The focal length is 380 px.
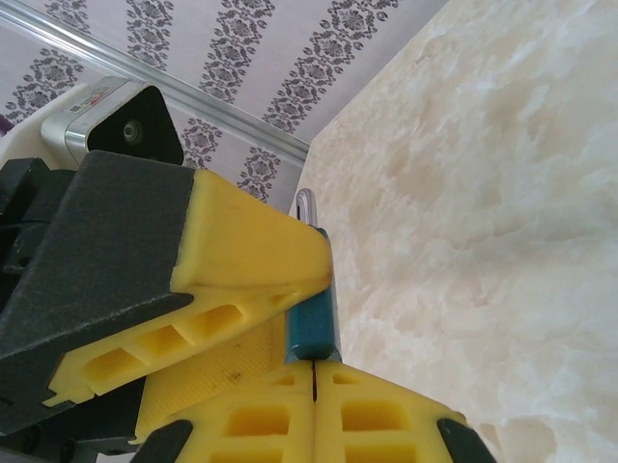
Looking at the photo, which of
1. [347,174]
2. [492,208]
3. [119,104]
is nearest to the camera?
[119,104]

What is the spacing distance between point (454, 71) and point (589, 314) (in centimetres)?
26.7

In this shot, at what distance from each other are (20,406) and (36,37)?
822mm

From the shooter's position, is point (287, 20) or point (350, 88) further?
point (350, 88)

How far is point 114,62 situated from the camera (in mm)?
697

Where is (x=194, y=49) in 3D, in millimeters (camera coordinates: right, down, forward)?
(-195, -317, 643)

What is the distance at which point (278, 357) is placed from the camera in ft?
0.381

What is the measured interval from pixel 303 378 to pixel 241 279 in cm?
2.4

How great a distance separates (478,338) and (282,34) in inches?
20.54

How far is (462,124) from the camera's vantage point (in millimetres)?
312

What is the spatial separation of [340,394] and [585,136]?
0.694 ft

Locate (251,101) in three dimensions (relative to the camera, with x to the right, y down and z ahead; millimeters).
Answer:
(-111, -258, 731)

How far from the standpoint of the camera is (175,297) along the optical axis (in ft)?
0.235

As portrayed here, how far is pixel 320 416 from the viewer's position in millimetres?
66

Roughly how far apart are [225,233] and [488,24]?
357mm

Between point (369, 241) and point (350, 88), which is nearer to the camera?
point (369, 241)

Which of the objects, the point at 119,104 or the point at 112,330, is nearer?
the point at 112,330

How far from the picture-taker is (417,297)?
0.924 ft

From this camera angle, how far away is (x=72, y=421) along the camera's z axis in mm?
107

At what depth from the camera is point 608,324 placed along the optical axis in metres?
0.159

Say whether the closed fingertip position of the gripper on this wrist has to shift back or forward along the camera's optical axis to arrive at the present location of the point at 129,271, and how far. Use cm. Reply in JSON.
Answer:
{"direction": "back", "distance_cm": 1.9}

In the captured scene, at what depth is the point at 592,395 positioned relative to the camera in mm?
155

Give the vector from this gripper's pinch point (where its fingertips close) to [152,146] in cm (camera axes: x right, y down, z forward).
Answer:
(-6.5, -7.2, 6.3)

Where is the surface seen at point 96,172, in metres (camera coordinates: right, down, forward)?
(-0.053, -0.016, 0.094)

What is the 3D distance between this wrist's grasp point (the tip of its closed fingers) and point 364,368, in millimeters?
232

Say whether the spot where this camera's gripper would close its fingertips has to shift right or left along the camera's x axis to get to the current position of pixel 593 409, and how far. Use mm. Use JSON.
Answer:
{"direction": "right", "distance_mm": 115}

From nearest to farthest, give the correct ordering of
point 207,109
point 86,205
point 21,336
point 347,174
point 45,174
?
point 21,336 → point 86,205 → point 45,174 → point 347,174 → point 207,109
